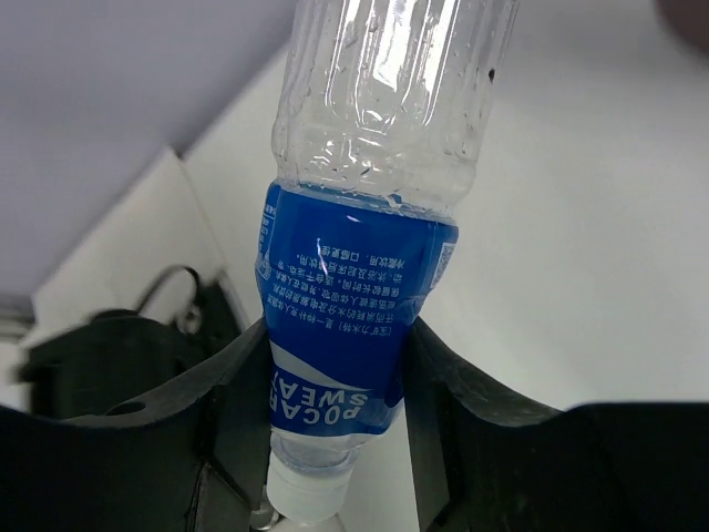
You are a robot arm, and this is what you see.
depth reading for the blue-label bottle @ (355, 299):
4.5 inches
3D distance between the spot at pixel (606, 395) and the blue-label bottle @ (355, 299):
7.2 inches
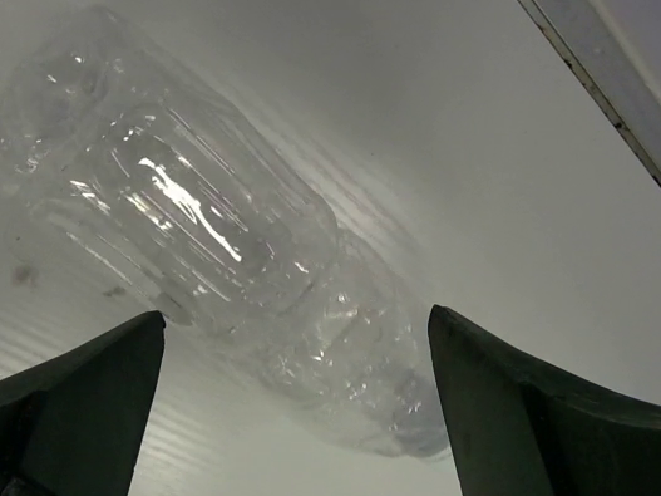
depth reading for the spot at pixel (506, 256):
9.9 inches
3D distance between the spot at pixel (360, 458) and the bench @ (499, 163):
6.3 inches
